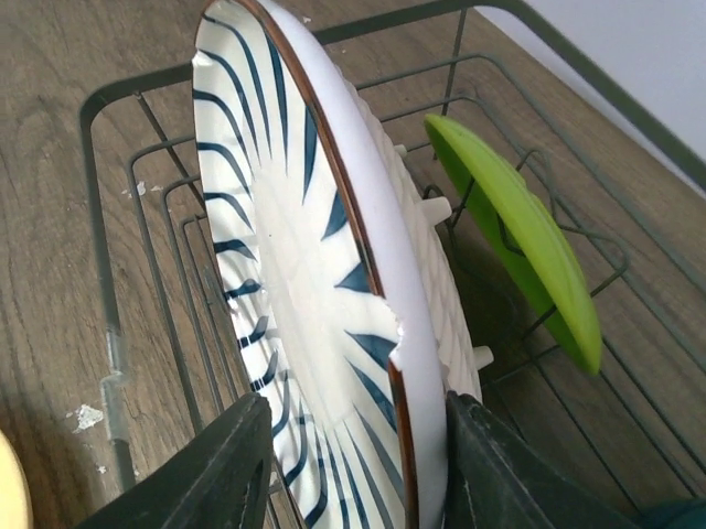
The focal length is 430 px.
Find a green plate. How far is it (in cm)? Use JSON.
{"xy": [547, 274], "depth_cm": 15.6}
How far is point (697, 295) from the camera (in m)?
0.286
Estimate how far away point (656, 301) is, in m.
0.283
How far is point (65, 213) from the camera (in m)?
0.311
